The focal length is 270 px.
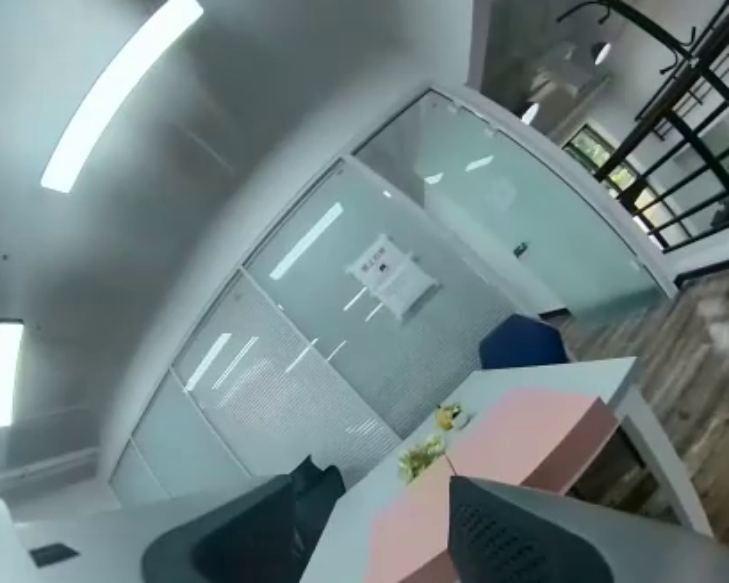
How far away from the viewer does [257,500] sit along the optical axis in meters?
0.062

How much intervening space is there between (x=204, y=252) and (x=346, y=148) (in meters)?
1.411

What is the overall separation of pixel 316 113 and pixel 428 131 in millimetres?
920

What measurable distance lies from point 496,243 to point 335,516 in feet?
8.678

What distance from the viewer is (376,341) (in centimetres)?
168.0

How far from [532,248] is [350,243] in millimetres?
1650

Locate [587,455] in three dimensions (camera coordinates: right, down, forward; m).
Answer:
(0.319, 0.214, 0.268)

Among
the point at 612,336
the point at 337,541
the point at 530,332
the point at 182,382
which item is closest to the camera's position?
the point at 337,541

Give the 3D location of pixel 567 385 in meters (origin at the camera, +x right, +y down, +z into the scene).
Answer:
(0.447, 0.187, 0.481)

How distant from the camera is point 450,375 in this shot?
154.9cm

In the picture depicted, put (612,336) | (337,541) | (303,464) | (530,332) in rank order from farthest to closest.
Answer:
(612,336)
(303,464)
(530,332)
(337,541)

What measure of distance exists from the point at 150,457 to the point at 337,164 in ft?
10.557

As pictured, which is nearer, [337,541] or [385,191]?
[337,541]

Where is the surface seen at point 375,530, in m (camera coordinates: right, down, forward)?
(0.026, 0.536, 0.461)

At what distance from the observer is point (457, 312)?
1619 millimetres

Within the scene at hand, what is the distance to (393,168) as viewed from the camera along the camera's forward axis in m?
1.974

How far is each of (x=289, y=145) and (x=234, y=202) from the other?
25.34 inches

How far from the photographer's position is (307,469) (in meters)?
1.390

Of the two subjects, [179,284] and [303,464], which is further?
[179,284]

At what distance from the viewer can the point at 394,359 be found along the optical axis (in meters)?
1.635

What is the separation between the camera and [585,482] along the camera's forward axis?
0.823m

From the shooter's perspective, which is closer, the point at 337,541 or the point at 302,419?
the point at 337,541

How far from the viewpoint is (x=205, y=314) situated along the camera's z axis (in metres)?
2.003
